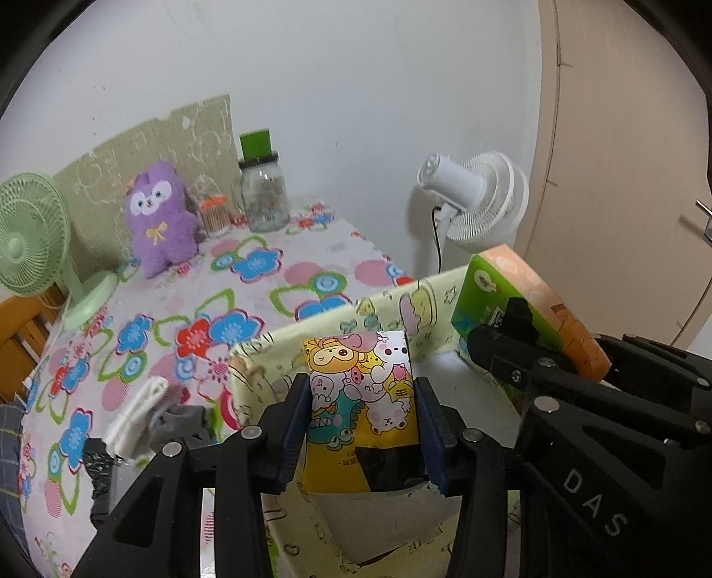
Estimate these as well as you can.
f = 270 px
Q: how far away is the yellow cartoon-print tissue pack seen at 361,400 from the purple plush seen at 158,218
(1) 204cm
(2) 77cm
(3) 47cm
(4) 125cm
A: 3
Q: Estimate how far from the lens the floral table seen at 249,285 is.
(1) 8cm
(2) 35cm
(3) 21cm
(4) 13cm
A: 2
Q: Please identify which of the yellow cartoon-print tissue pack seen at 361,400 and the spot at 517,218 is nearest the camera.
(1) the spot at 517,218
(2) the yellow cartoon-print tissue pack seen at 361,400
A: 2
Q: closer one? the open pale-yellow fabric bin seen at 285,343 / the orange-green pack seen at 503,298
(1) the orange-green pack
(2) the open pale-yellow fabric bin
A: 1
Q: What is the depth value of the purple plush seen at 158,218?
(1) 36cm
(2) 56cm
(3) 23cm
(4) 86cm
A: 1
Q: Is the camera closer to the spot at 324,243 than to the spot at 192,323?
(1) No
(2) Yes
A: 1
